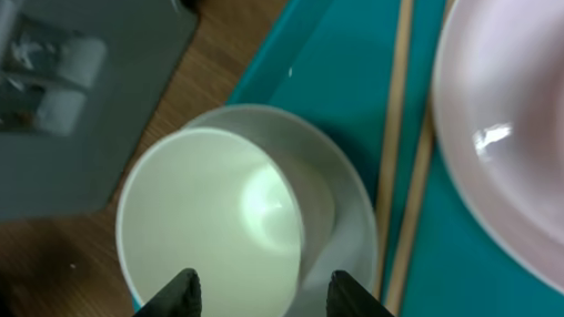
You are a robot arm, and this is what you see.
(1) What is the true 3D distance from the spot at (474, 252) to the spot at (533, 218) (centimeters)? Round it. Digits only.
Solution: 3
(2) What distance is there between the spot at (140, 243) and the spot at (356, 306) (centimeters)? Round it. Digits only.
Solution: 10
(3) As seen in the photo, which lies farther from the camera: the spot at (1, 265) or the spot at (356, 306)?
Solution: spot at (1, 265)
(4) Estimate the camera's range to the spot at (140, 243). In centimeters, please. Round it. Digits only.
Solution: 14
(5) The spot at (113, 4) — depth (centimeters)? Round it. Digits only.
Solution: 18
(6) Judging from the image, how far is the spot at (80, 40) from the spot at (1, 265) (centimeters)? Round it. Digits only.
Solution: 26
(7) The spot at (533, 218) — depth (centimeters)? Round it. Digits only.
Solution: 16
